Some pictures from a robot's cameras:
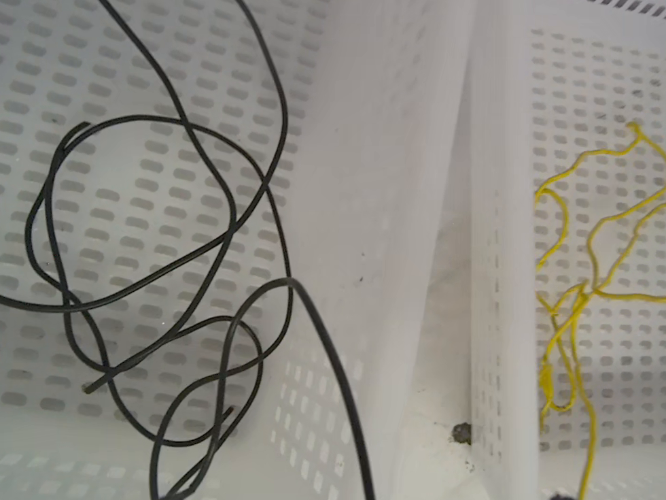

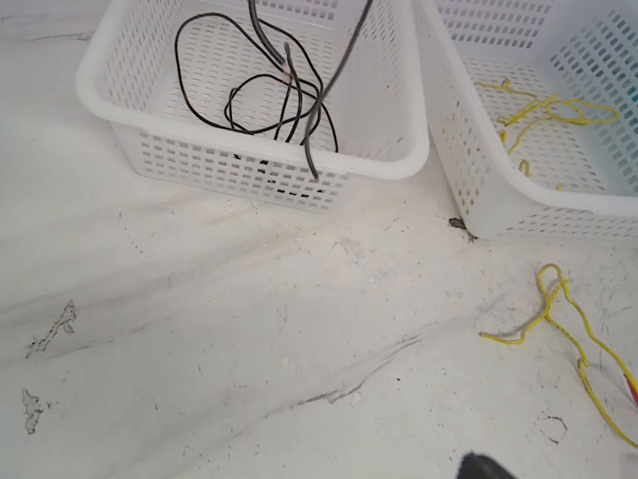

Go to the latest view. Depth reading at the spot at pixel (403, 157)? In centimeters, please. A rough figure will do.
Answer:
36 centimetres
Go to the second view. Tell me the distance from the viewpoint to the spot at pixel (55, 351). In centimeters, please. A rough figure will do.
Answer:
31 centimetres
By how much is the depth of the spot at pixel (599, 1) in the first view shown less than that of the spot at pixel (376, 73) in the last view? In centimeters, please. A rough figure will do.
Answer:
17 centimetres
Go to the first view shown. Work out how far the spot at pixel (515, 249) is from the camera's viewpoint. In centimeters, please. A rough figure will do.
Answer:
16 centimetres
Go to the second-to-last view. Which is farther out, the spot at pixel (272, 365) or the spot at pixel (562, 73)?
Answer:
The spot at pixel (562, 73)
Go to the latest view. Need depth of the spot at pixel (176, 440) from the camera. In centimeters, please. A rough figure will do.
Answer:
30 centimetres
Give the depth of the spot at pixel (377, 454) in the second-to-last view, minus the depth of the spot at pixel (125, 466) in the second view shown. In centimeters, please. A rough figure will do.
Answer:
-14 centimetres
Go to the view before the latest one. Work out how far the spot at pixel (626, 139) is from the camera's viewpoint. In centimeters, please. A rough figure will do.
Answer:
30 centimetres
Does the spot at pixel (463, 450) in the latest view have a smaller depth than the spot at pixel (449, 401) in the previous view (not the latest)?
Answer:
No
